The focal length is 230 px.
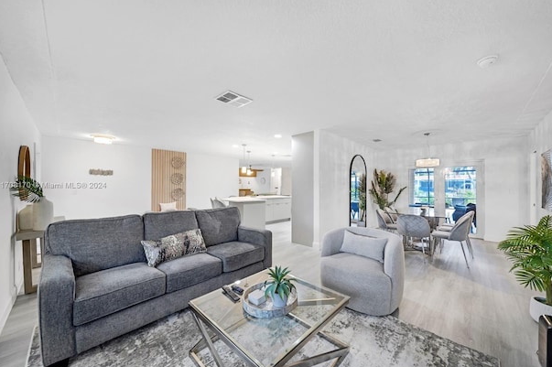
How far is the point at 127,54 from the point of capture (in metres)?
2.01

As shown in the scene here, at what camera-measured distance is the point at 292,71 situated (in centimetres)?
225

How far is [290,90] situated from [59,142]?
244 inches

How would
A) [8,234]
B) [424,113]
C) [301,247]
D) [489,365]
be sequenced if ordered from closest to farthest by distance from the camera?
[489,365], [8,234], [424,113], [301,247]

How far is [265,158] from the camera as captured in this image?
29.7 ft

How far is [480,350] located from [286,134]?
4.22m

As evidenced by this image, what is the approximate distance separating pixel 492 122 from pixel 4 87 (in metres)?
6.58

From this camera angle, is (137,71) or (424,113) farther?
(424,113)

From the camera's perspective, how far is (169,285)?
214 cm

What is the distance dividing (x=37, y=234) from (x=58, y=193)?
3.90 meters

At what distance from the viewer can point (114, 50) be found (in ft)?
6.43

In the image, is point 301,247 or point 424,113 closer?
point 424,113

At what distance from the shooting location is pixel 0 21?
1.64m

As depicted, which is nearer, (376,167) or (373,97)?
(373,97)

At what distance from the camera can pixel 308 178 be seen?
474cm

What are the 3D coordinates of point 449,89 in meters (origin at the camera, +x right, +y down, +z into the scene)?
(2.02, -1.09, 2.59)

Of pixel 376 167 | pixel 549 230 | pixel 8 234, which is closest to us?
pixel 549 230

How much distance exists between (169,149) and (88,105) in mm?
4062

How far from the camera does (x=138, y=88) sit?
2.70 m

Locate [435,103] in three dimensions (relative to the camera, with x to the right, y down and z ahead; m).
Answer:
(2.18, -1.09, 3.05)

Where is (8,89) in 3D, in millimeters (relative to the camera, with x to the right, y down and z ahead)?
(-2729, -963, 2411)

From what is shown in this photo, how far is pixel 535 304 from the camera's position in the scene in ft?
6.84

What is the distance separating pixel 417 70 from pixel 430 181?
5087 millimetres
